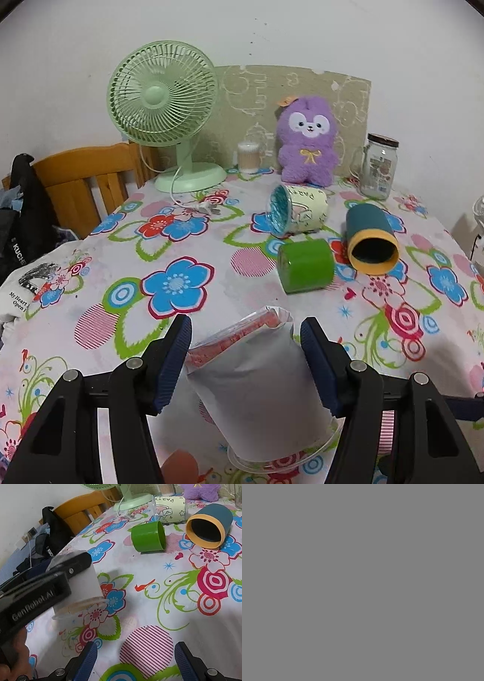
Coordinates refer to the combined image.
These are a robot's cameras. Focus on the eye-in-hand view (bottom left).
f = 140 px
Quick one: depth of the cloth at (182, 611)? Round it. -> About 15 centimetres.
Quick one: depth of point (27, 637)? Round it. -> About 24 centimetres.
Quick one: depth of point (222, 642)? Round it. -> About 10 centimetres.
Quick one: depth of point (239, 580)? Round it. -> About 14 centimetres.
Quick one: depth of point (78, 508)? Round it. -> About 79 centimetres.
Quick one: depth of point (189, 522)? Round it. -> About 19 centimetres.
